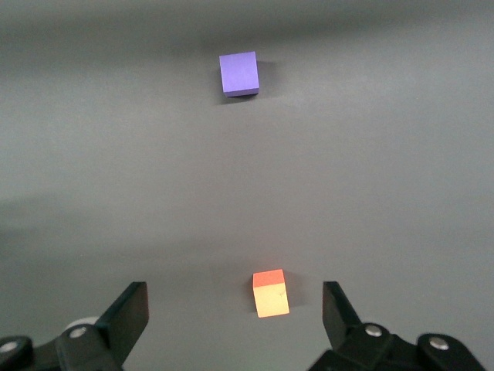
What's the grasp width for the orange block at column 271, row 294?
About 6.5 cm
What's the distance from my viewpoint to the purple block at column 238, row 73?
About 51.2 cm
